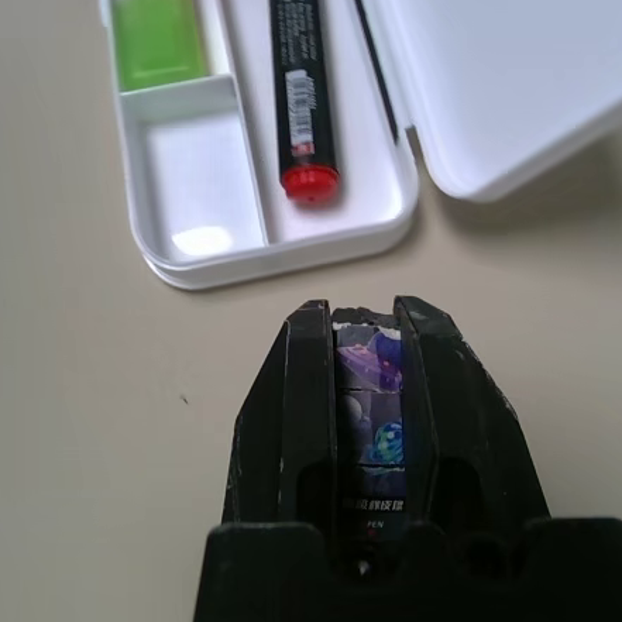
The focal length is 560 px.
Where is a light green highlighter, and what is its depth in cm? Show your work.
Location: (155, 31)
Endpoints: (114, 20), (193, 8)
Span in pixels = √((193 - 114)² + (20 - 8)²) = 80 px
Actual span ≈ 2.6 cm
Depth = focal length × actual span / span in pixels = 560 × 2.6 / 80 = 18.2 cm
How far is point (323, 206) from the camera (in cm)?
17.1
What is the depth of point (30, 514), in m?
0.150
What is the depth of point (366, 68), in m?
0.185
